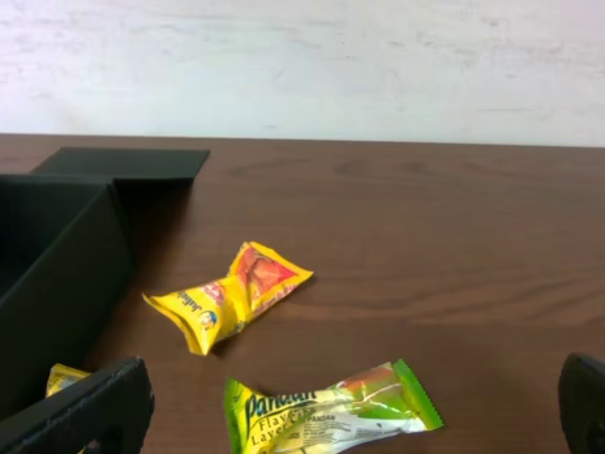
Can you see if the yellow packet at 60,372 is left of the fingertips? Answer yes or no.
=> Yes.
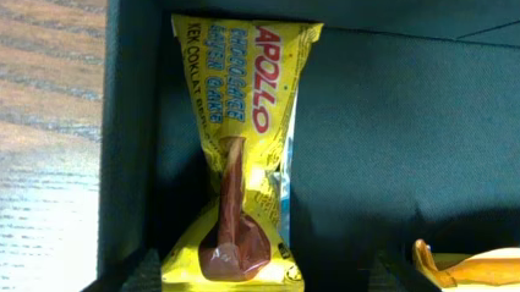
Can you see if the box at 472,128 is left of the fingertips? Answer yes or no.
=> No.
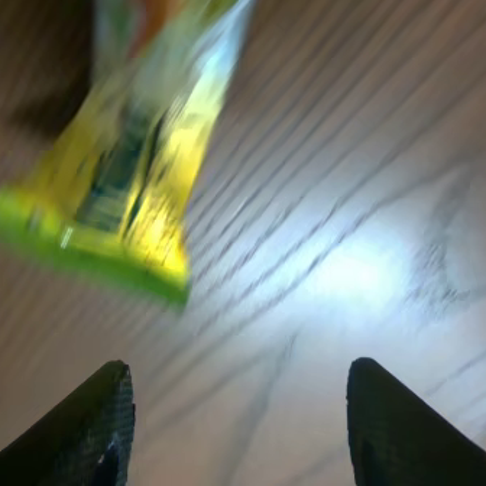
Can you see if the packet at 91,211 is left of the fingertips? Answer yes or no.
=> Yes.
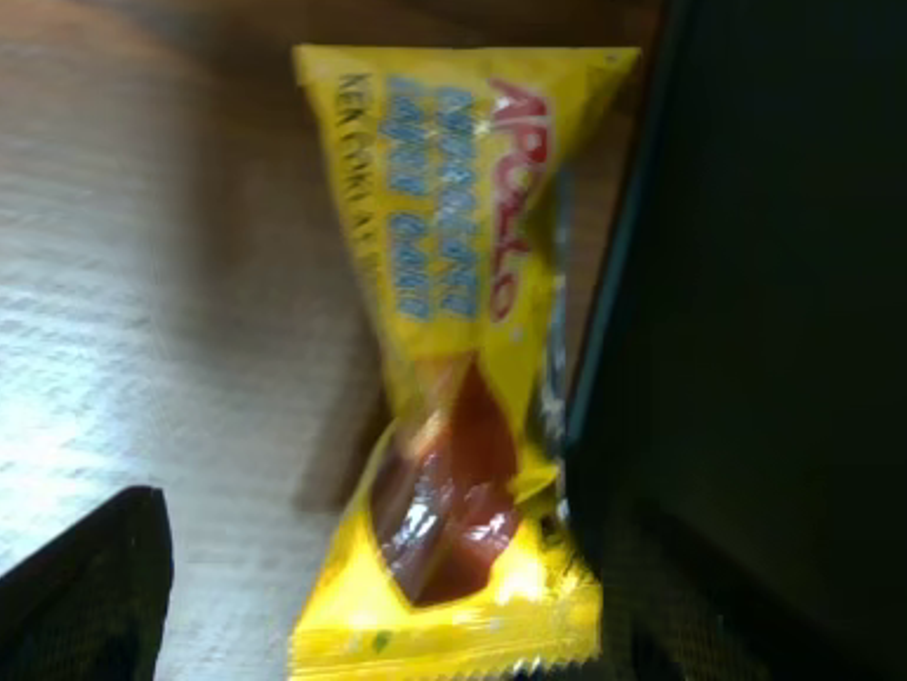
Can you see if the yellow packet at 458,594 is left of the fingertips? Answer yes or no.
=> No.
